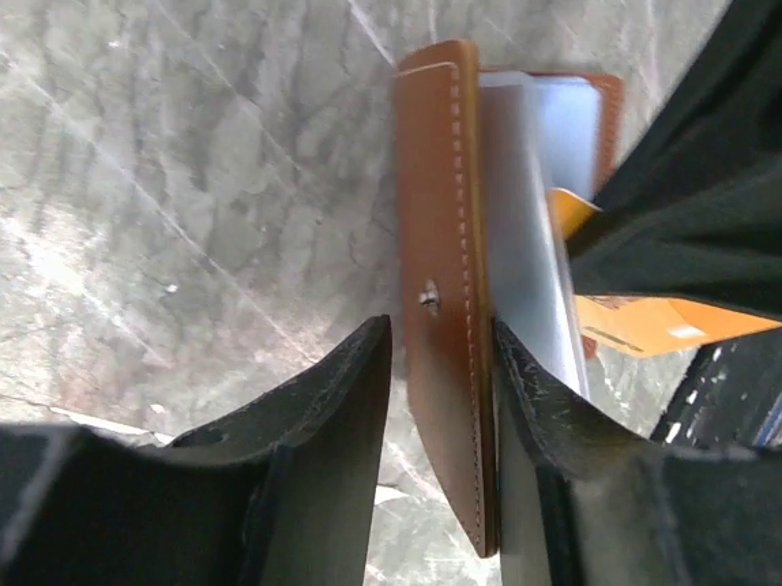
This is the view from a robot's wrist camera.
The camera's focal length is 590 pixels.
How far ahead of the fingertips is the brown leather card holder at 436,81, measured along the gripper's pointing direction?
1. 220 millimeters
2. 32 millimeters
3. 61 millimeters
4. 116 millimeters
2
